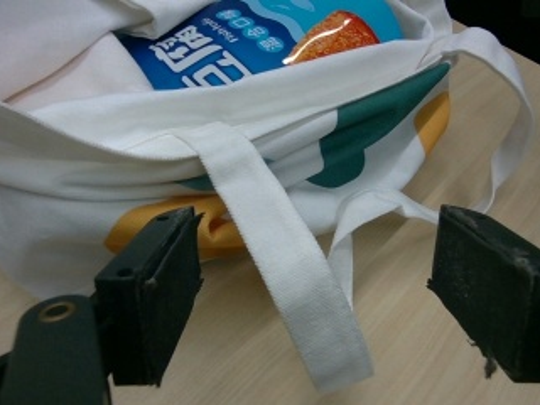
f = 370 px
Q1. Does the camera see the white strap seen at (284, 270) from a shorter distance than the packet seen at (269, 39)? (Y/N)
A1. Y

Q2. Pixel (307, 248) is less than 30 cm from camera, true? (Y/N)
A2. Y

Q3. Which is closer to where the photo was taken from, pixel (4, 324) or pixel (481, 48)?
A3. pixel (4, 324)

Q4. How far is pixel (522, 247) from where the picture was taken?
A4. around 7.3 cm

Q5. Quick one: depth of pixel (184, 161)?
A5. around 15.7 cm

